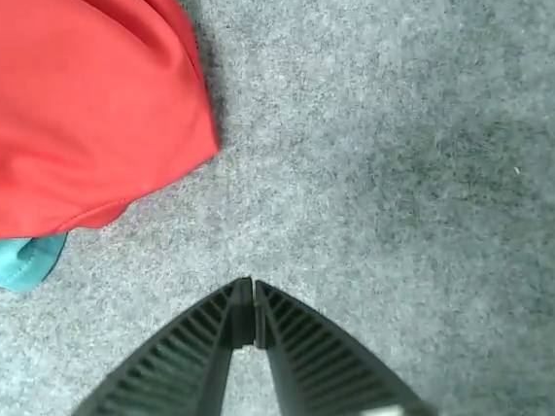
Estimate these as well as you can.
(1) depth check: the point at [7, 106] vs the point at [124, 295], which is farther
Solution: the point at [124, 295]
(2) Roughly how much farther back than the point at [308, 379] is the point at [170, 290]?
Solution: 14.2 cm
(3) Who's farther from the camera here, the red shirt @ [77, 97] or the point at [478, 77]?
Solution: the point at [478, 77]
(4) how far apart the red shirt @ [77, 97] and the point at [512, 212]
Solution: 19.8 cm
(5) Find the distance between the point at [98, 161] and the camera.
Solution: 19.4 cm
